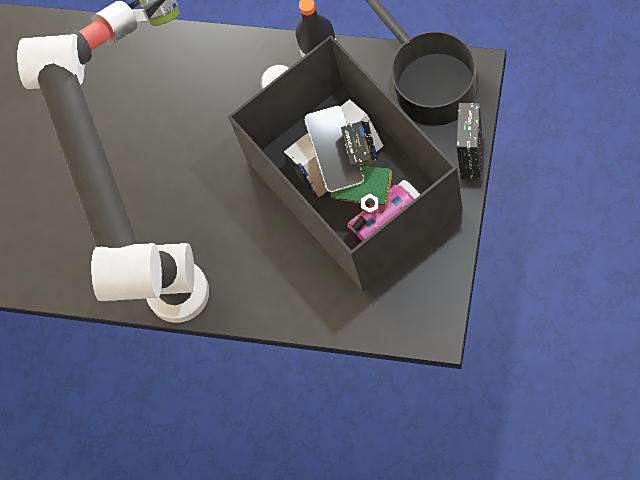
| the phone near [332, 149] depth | 10.8 feet |
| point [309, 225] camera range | 11.0 feet |
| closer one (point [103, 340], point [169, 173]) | point [169, 173] |
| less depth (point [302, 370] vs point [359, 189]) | point [359, 189] |
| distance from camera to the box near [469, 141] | 10.7 feet |
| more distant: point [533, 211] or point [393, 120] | point [533, 211] |
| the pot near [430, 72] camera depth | 11.5 feet |
